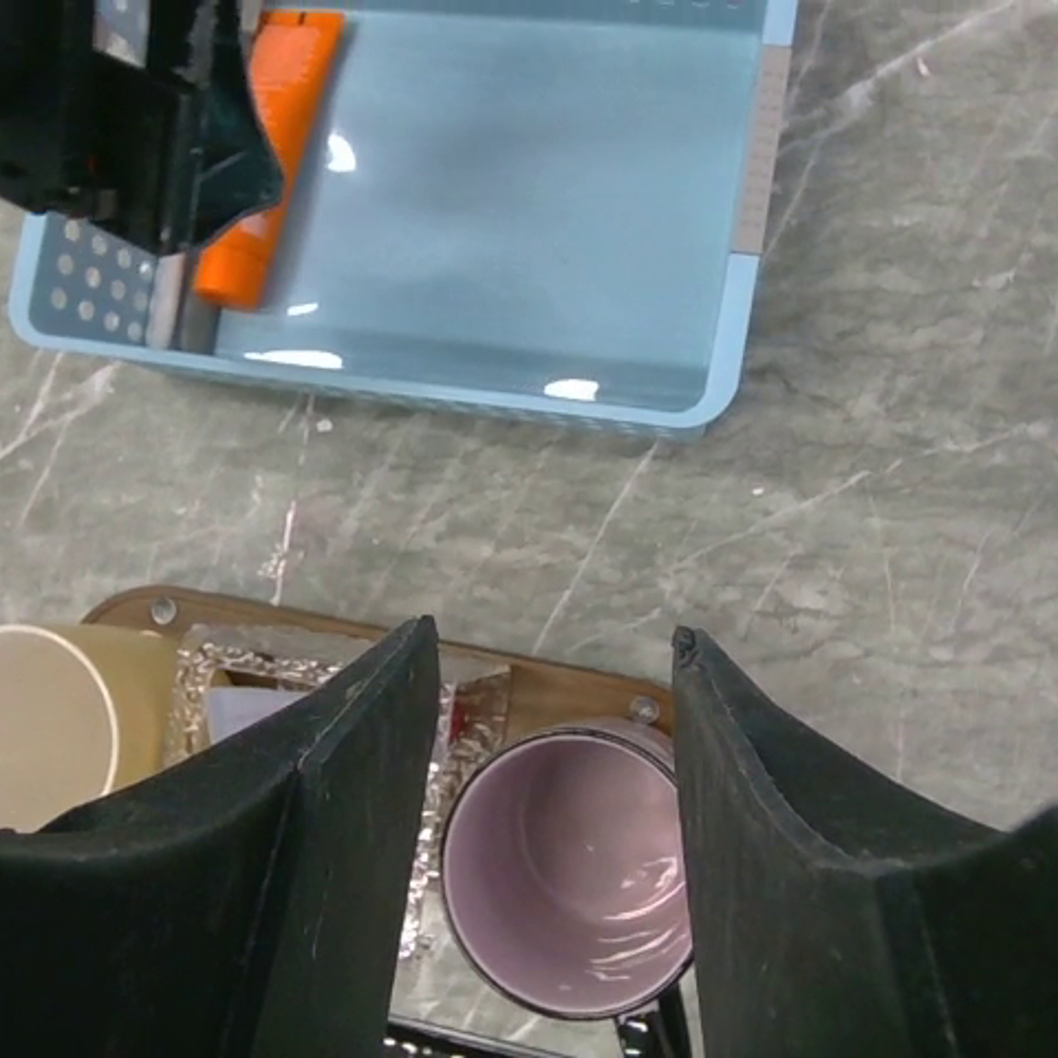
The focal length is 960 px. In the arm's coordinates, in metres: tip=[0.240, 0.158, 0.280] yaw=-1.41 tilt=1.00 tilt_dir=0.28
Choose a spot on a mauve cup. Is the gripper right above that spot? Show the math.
Mauve cup: at (558, 858)
Spot straight below the gripper: (694, 642)
Offset right in the picture ≈ -0.051 m
Offset up in the picture ≈ -0.085 m
Picture right, in the arm's axes = (cos(yaw), sin(yaw)) = (cos(-1.41), sin(-1.41)) = (0.160, -0.987)
Picture up, in the arm's axes = (-sin(yaw), cos(yaw)) = (0.987, 0.160)
Move = offset right * picture right + offset up * picture up = -0.051 * (0.160, -0.987) + (-0.085) * (0.987, 0.160) = (-0.092, 0.037) m
Goal = tip + move = (0.240, 0.158) + (-0.092, 0.037) = (0.148, 0.195) m
Length of the move = sqrt((-0.092)^2 + 0.037^2) = 0.099 m
Lined up (within 0.02 m)? 0.099 >= 0.02, so no
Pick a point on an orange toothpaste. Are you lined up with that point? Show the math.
Orange toothpaste: at (285, 76)
Spot straight below the gripper: (694, 642)
Offset right in the picture ≈ -0.186 m
Offset up in the picture ≈ 0.265 m
Picture right, in the arm's axes = (cos(yaw), sin(yaw)) = (cos(-1.41), sin(-1.41)) = (0.160, -0.987)
Picture up, in the arm's axes = (-sin(yaw), cos(yaw)) = (0.987, 0.160)
Move = offset right * picture right + offset up * picture up = -0.186 * (0.160, -0.987) + 0.265 * (0.987, 0.160) = (0.232, 0.226) m
Goal = tip + move = (0.240, 0.158) + (0.232, 0.226) = (0.472, 0.384) m
Length of the move = sqrt(0.232^2 + 0.226^2) = 0.324 m
Lined up (within 0.02 m)? 0.324 >= 0.02, so no
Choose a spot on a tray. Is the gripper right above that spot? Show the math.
Tray: at (512, 274)
Spot straight below the gripper: (694, 642)
Offset right in the picture ≈ -0.080 m
Offset up in the picture ≈ 0.167 m
Picture right, in the arm's axes = (cos(yaw), sin(yaw)) = (cos(-1.41), sin(-1.41)) = (0.160, -0.987)
Picture up, in the arm's axes = (-sin(yaw), cos(yaw)) = (0.987, 0.160)
Move = offset right * picture right + offset up * picture up = -0.080 * (0.160, -0.987) + 0.167 * (0.987, 0.160) = (0.152, 0.106) m
Goal = tip + move = (0.240, 0.158) + (0.152, 0.106) = (0.392, 0.264) m
Length of the move = sqrt(0.152^2 + 0.106^2) = 0.185 m
Lined up (within 0.02 m)? 0.185 >= 0.02, so no
